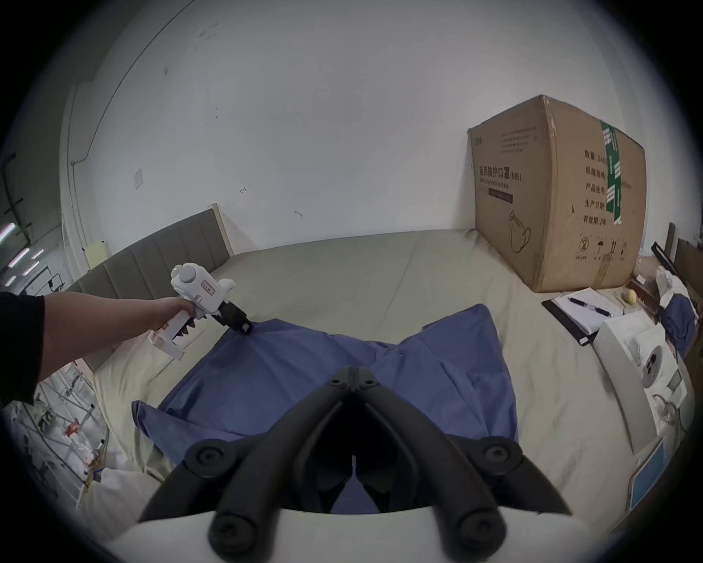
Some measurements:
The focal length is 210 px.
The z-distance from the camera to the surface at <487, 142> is 556 mm.
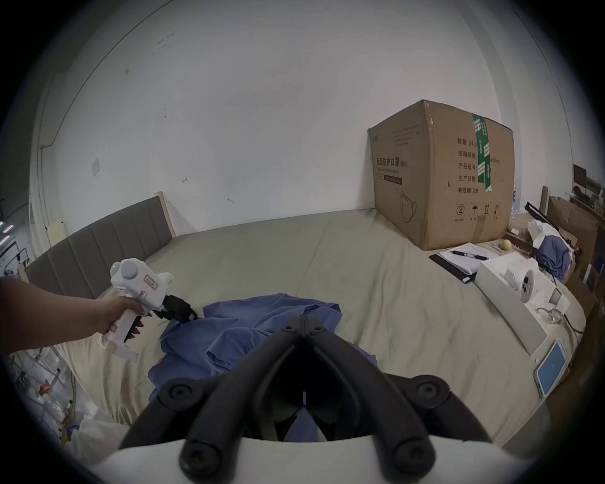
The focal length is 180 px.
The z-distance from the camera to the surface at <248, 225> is 1073 mm.
